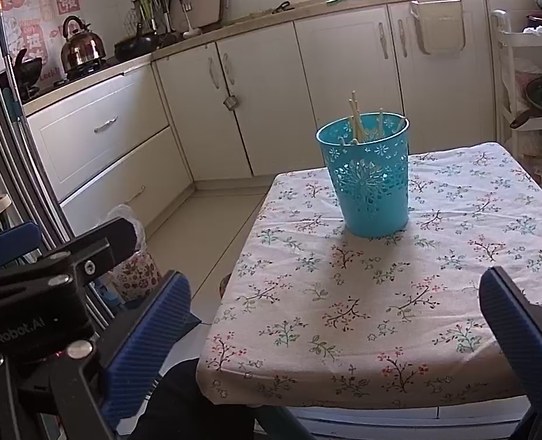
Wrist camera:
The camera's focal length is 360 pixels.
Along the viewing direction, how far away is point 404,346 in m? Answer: Approximately 0.34 m.
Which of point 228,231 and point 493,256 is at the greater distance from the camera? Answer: My answer is point 228,231.
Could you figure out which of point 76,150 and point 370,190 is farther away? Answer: The more distant is point 76,150.
